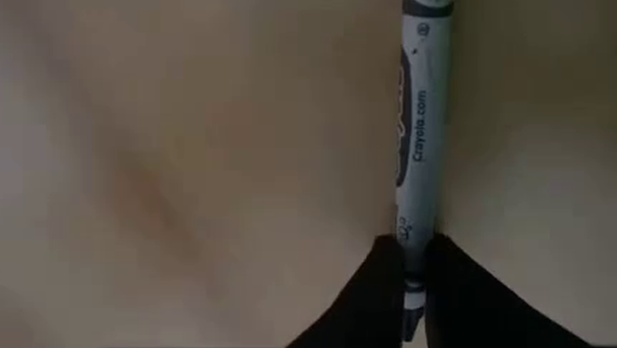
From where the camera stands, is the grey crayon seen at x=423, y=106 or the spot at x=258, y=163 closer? grey crayon seen at x=423, y=106
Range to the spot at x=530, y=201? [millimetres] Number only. 96
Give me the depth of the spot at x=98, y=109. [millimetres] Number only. 107
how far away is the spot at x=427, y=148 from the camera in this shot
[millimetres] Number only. 88
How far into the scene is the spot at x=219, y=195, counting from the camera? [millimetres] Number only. 111
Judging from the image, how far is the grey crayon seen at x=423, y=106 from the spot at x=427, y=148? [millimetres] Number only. 8
